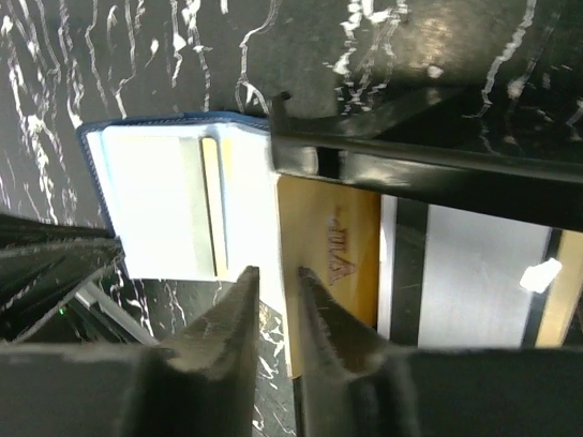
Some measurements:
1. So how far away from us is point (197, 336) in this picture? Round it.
9 cm
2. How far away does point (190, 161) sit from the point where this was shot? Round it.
21 cm
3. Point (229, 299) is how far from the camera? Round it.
11 cm
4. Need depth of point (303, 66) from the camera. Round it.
18 cm
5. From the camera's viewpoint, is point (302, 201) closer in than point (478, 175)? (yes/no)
No
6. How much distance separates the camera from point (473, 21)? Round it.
13 cm
